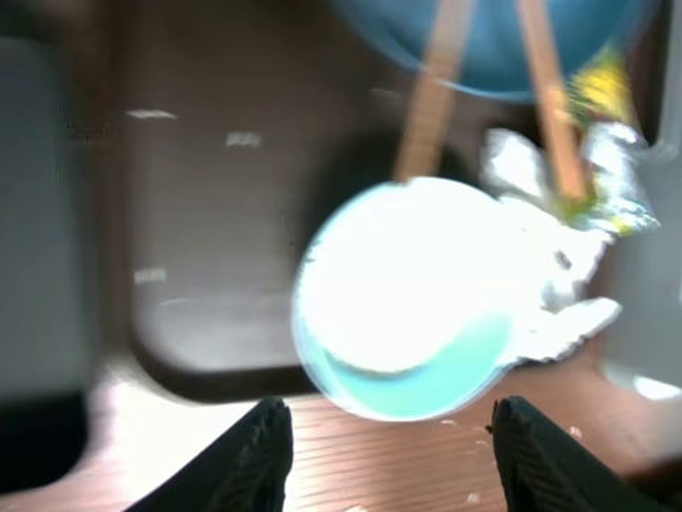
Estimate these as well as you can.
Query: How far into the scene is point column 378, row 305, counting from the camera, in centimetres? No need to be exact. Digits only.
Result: 25
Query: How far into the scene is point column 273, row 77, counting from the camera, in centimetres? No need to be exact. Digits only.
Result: 23
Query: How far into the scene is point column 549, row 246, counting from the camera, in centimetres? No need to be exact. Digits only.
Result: 27
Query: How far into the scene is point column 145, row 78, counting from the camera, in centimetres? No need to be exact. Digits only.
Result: 21
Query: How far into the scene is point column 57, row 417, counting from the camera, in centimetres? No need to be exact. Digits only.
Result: 23
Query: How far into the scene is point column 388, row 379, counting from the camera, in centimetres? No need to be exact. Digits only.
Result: 25
